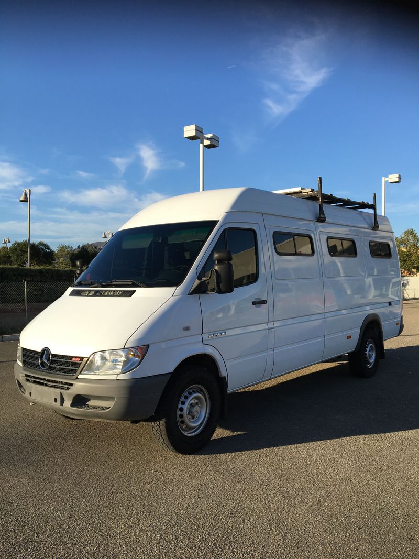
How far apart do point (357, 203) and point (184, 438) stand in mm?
5472

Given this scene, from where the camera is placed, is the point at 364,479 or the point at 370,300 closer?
the point at 364,479

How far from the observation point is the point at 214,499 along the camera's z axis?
3635 millimetres

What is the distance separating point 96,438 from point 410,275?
150ft

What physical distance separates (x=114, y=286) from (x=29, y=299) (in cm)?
2061

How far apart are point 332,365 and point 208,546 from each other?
6.57 metres

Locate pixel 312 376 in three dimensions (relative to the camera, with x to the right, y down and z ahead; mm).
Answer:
(1795, 1681, 8094)

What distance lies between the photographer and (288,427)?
529 cm

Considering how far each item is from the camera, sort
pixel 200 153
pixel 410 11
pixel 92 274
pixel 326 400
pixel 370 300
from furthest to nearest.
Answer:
pixel 200 153 > pixel 370 300 > pixel 326 400 > pixel 92 274 > pixel 410 11

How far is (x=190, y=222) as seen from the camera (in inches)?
202

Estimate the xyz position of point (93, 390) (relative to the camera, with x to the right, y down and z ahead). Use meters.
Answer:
(-1.00, 0.95, 4.01)

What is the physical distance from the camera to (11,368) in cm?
880

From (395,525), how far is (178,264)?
9.49 feet

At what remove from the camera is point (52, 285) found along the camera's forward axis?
25.2m

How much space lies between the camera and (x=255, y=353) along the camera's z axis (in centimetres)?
525

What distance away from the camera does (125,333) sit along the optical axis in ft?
13.2

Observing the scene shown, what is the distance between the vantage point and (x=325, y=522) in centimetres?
329

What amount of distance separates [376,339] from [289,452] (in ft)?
13.8

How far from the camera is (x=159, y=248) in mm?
5082

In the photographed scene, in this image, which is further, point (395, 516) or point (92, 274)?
point (92, 274)

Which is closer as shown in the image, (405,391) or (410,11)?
(410,11)

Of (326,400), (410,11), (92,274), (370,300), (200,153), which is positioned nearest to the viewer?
(410,11)

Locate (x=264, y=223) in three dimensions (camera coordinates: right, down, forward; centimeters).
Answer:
(67, -67, 562)
